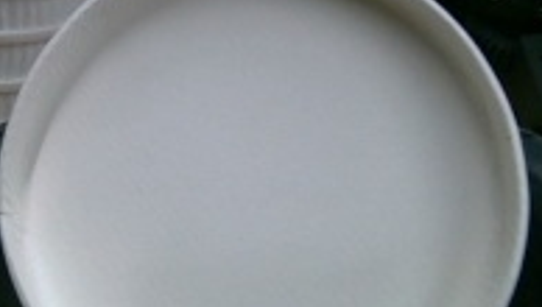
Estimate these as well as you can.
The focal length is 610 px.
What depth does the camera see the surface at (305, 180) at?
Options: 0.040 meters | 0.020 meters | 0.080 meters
0.080 meters

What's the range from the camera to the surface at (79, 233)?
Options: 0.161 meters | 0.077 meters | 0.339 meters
0.077 meters

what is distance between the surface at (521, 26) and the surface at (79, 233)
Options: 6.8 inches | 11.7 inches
6.8 inches

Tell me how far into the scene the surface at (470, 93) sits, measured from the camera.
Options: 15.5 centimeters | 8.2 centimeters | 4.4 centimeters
8.2 centimeters

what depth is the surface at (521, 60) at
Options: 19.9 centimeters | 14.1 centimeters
19.9 centimeters

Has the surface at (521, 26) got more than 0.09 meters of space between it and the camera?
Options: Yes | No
Yes

